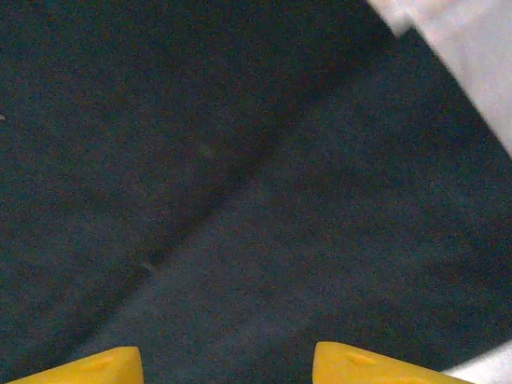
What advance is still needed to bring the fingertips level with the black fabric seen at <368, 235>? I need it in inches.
The fingertips would come level with the black fabric seen at <368, 235> after a forward move of 2.2 inches.
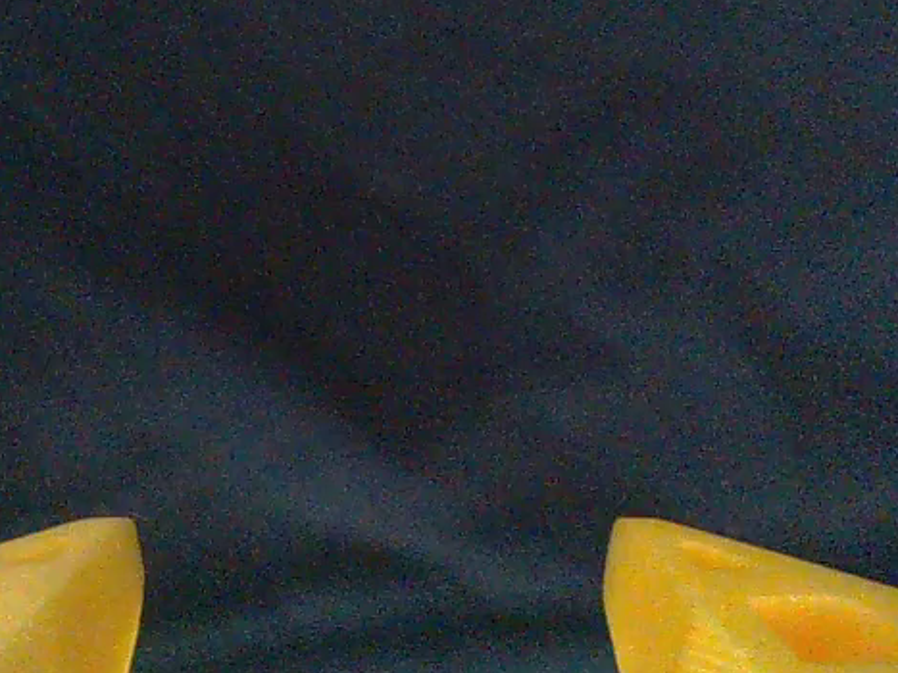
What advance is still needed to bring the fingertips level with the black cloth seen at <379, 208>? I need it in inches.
The fingertips would come level with the black cloth seen at <379, 208> after a forward move of 2.2 inches.
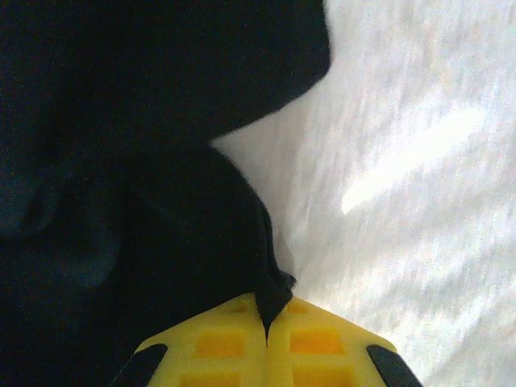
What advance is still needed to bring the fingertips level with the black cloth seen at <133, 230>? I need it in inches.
The fingertips would come level with the black cloth seen at <133, 230> after a forward move of 0.2 inches.
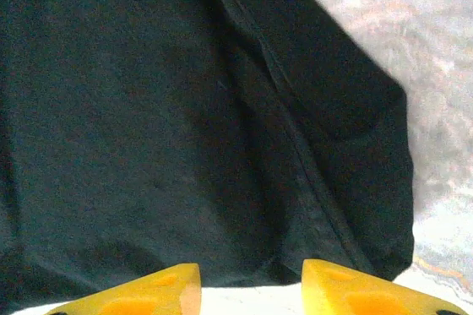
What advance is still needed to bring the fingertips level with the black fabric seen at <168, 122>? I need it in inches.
The fingertips would come level with the black fabric seen at <168, 122> after a forward move of 2.1 inches.
